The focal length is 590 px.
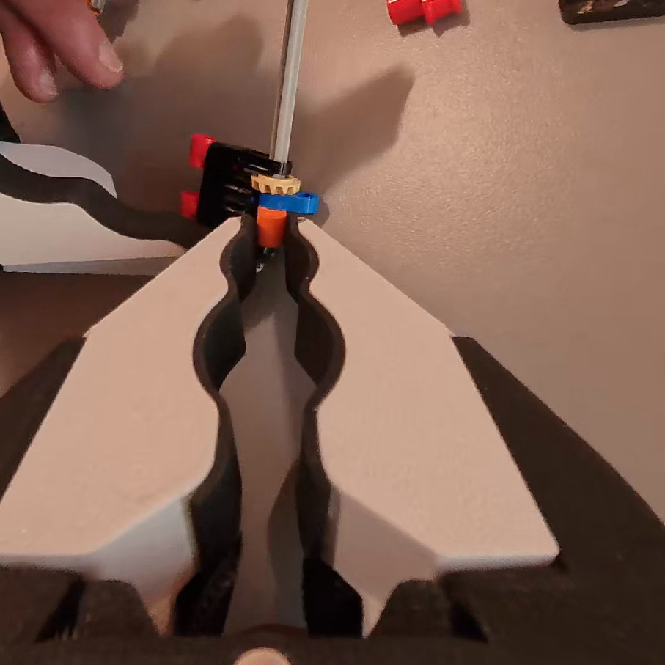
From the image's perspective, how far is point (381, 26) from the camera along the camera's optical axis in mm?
154

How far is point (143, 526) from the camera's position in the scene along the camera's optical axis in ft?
0.217

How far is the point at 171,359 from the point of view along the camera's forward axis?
0.088 metres

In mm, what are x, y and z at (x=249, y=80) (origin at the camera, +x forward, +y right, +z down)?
(170, -26, -77)

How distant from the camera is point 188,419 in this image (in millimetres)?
79

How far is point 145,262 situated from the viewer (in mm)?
142

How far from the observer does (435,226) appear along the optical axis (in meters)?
0.141

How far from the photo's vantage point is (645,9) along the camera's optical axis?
12.6cm

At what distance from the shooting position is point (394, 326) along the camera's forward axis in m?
0.099

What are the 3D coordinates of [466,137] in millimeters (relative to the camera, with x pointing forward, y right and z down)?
(141, 31, -47)

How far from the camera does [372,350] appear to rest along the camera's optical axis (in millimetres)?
93
